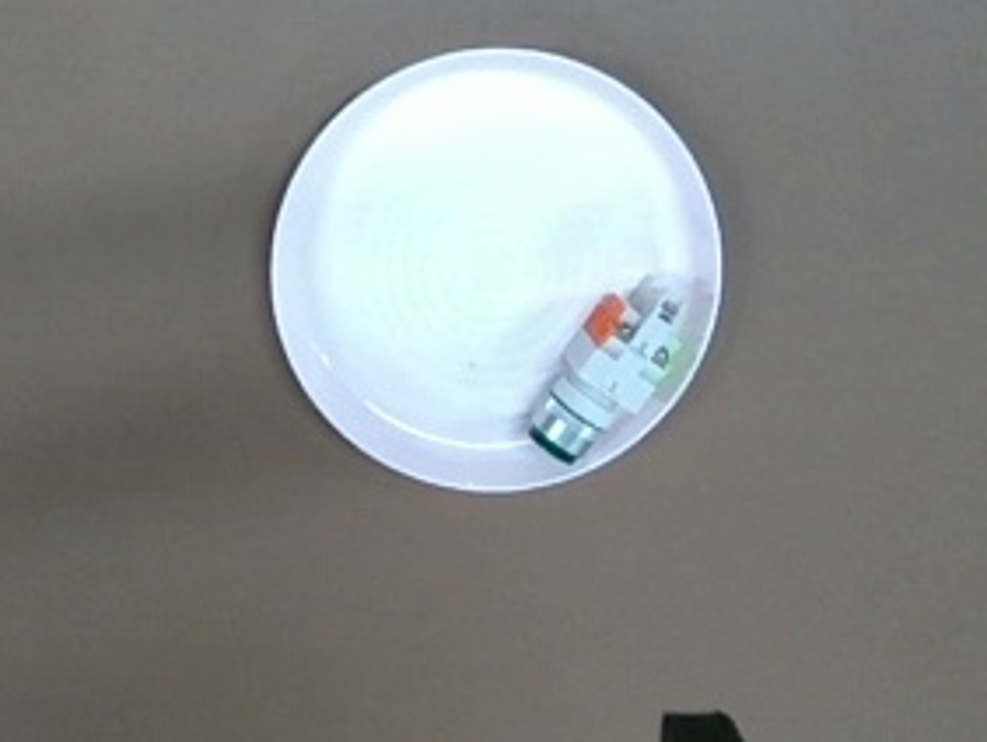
Input: Teleop here, how wide is the plate at 495,190 so I can set the jaws?
a: 8.6cm b: 18.5cm
Output: b
Input: Tell me how far into the scene the plate at 495,190 sits, measured from the camera.
a: 56.6cm b: 28.7cm
Output: a
